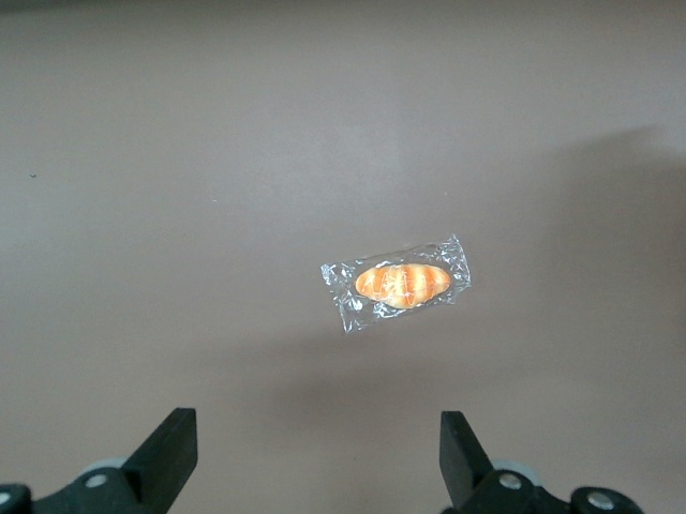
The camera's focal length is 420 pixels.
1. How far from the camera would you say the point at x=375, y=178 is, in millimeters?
594 mm
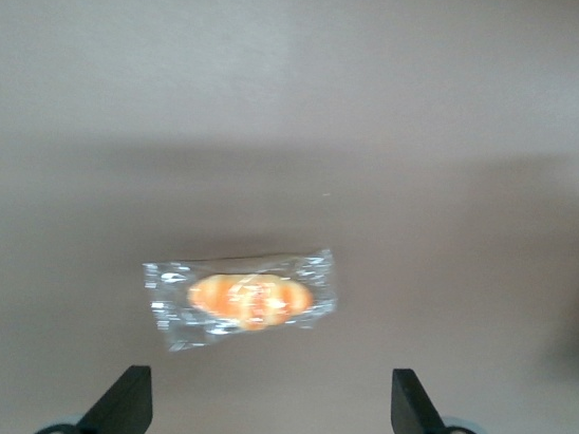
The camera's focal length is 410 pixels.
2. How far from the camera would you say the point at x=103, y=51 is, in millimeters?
387 mm
